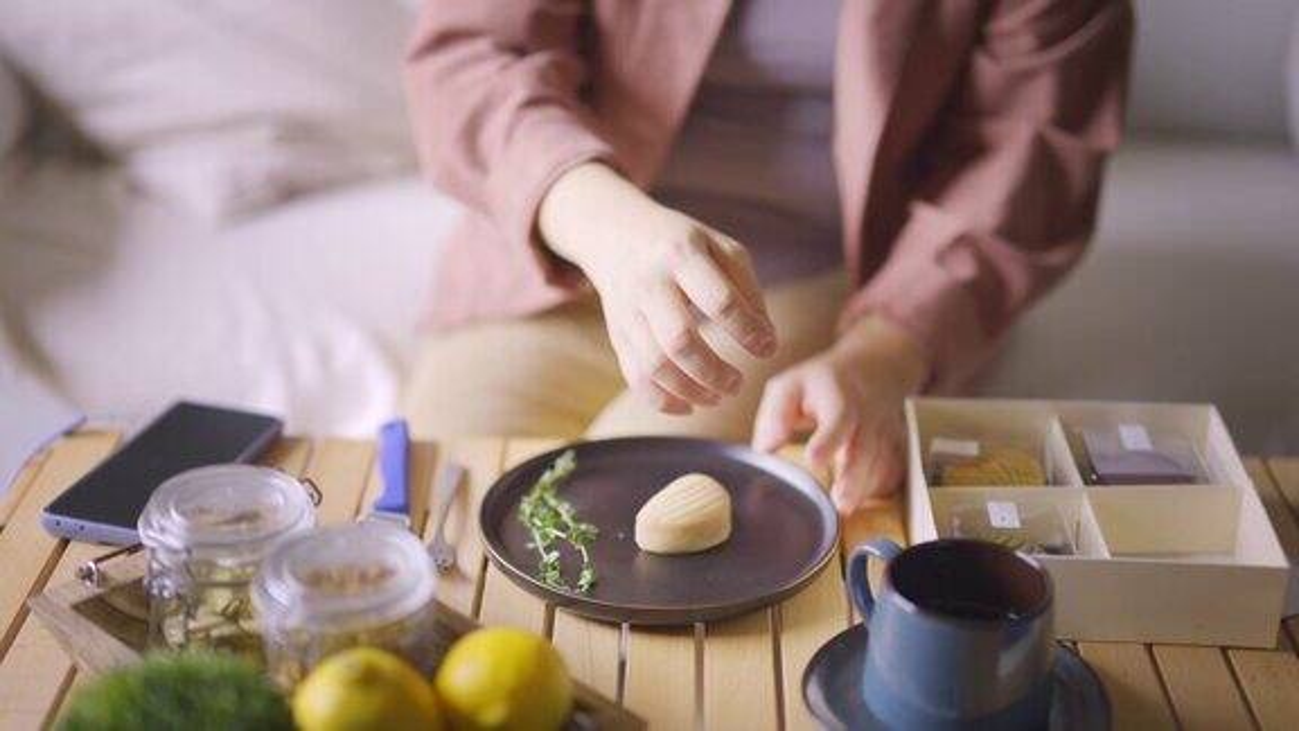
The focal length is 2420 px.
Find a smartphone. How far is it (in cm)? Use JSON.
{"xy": [154, 465], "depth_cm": 144.7}
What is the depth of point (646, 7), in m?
1.629
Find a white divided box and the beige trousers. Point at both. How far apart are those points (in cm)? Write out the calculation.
White divided box: pixel (1119, 526), depth ≈ 138.5 cm
Beige trousers: pixel (589, 375), depth ≈ 166.2 cm
Offset in the image plane ≈ 32.1 cm
Depth offset = 166.2 − 138.5 = 27.7 cm
Total distance = √(offset in the image plane² + depth offset²) = √(32.1² + 27.7²) = 42.4 cm
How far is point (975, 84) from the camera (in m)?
1.677
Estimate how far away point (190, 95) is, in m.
2.008
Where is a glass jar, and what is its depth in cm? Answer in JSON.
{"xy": [215, 551], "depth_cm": 123.0}
